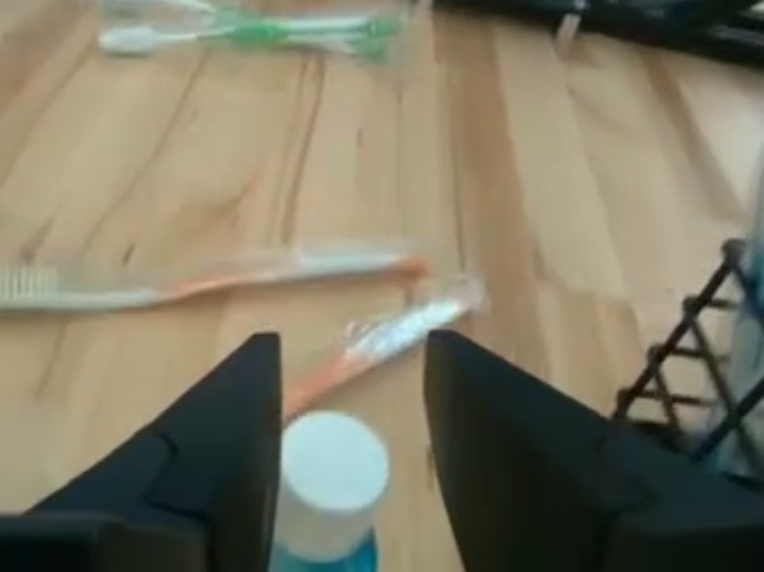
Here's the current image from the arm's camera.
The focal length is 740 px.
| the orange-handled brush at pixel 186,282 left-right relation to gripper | left |
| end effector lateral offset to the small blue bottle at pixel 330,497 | 3mm to the left |
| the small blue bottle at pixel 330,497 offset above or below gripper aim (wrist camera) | 39mm down |
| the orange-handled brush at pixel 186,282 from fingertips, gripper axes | 53mm to the left, then 65mm down, then 174mm forward |
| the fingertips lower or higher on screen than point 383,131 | lower |
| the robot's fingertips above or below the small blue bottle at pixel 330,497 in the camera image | above |
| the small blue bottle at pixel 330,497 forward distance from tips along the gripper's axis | 17mm |
